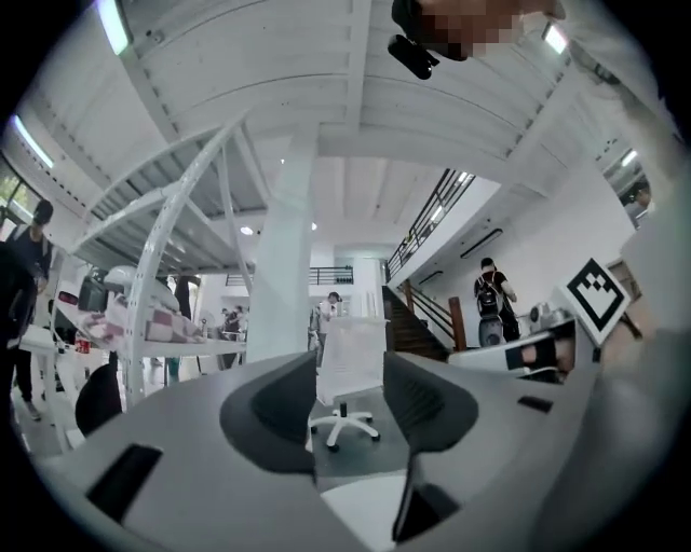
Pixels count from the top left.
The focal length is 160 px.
the surface at (x=447, y=245) distance from lens	3.067 m
the surface at (x=411, y=342) observed depth	3.192 m
straight-line distance the surface at (x=348, y=417) to the surface at (x=303, y=306)	0.972 m
farther one between the surface at (x=303, y=306) and the surface at (x=275, y=355)	the surface at (x=303, y=306)
